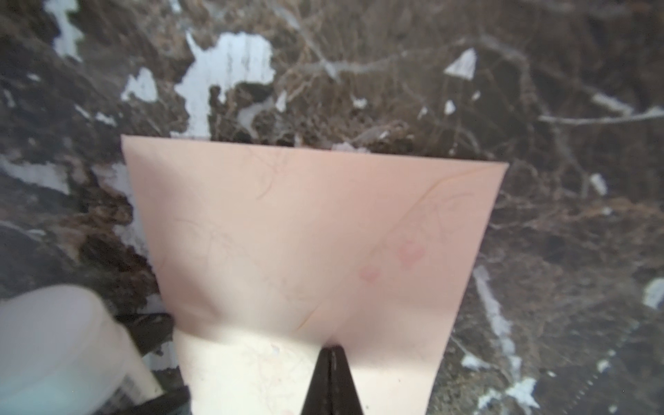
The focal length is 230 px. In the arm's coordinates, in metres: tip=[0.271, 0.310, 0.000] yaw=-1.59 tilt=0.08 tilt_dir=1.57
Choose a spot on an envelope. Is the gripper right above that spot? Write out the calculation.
Envelope: pixel (305, 222)
Where the gripper would land: (327, 341)
Offset right in the picture ≈ -0.007 m
Offset up in the picture ≈ 0.050 m
Picture right, in the arm's axes = (cos(yaw), sin(yaw)) = (cos(-1.59), sin(-1.59)) = (-0.019, -1.000)
Picture up, in the arm's axes = (-sin(yaw), cos(yaw)) = (1.000, -0.019)
Move = offset right × picture right + offset up × picture up = -0.007 × (-0.019, -1.000) + 0.050 × (1.000, -0.019) = (0.050, 0.006) m
Goal = tip + move = (0.271, 0.310) + (0.050, 0.006) = (0.321, 0.316) m
Length of the move = √(0.050² + 0.006²) = 0.050 m
Lined up (within 0.02 m)? 0.050 ≥ 0.02, so no
